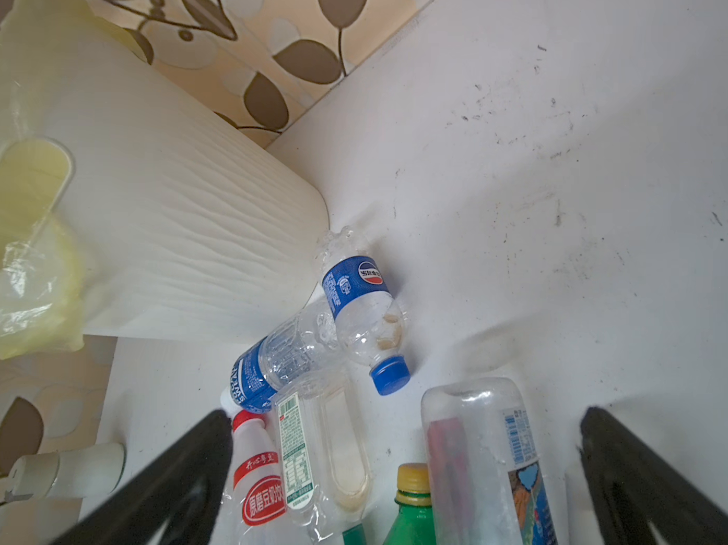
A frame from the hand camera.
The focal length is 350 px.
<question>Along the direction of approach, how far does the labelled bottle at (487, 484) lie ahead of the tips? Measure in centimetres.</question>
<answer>6.1</answer>
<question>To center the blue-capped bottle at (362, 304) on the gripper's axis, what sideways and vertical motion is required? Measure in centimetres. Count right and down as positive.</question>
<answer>(-3.8, +10.3)</answer>
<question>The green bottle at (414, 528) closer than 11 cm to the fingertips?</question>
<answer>no</answer>
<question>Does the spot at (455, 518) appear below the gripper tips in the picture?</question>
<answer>yes</answer>
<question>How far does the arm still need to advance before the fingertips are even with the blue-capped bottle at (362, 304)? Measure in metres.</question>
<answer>0.187</answer>
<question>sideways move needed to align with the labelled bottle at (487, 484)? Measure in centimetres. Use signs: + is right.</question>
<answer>+4.8</answer>
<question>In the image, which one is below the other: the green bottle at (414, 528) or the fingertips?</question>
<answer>the green bottle at (414, 528)</answer>
